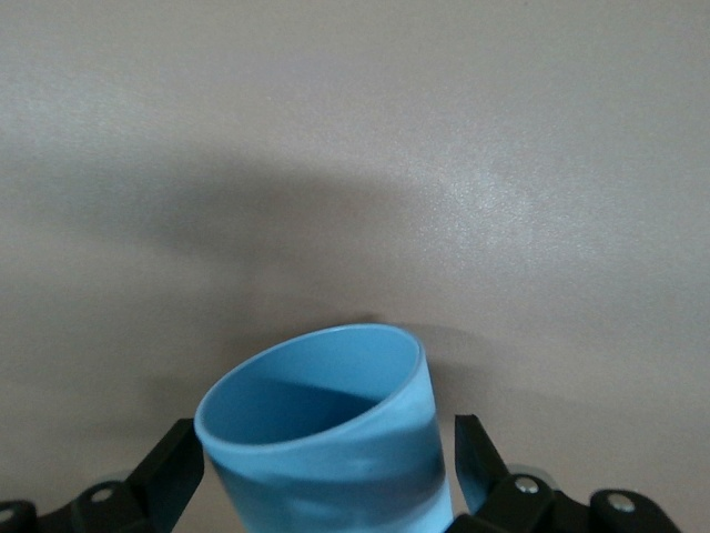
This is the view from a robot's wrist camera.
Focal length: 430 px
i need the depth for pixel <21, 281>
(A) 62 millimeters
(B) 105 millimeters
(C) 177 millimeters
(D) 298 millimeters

(C)

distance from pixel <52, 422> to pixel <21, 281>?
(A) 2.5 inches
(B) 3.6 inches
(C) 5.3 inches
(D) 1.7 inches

(A)

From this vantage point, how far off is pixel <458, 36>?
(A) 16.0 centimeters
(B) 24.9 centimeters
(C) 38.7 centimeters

(A)

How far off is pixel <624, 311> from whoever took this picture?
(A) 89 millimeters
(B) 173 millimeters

(B)

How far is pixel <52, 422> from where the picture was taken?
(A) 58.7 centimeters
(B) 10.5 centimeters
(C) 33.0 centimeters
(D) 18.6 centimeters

(D)

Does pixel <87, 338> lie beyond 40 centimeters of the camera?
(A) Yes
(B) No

(B)

